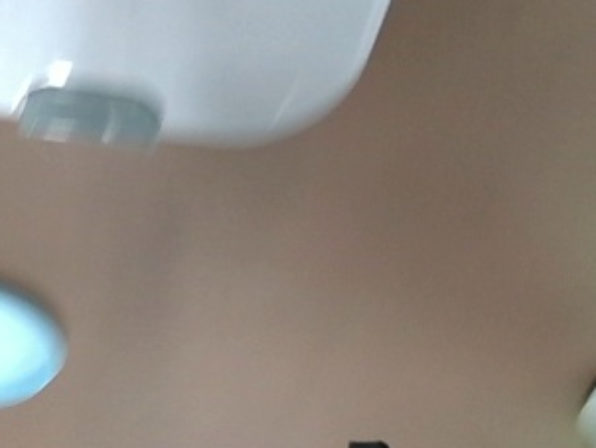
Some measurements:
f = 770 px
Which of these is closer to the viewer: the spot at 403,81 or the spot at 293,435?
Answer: the spot at 403,81
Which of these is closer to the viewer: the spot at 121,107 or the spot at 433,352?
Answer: the spot at 121,107
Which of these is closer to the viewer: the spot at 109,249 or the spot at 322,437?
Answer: the spot at 109,249
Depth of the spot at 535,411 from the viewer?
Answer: approx. 850 millimetres
